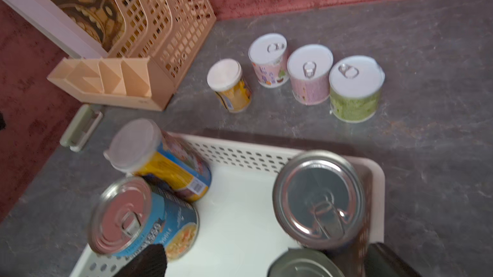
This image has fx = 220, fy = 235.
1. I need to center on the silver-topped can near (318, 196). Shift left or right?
right
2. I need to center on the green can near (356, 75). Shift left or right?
right
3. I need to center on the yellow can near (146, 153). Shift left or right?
left
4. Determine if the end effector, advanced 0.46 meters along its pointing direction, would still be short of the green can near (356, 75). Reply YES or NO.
NO.
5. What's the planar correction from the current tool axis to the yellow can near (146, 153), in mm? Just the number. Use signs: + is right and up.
(-135, -43)
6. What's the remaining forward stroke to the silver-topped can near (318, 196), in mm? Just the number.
97
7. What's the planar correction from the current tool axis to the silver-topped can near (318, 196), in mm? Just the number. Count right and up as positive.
(52, -53)
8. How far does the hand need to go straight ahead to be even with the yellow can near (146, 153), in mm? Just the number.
152
